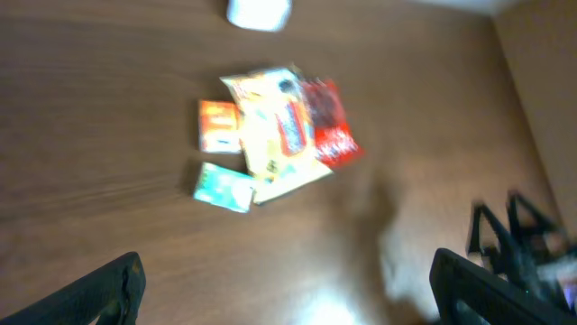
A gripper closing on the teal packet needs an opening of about 5.1 cm.
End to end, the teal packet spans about 7.9 cm.
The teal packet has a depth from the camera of 41.7 cm.
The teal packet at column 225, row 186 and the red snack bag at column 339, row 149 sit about 21.0 cm from each other.
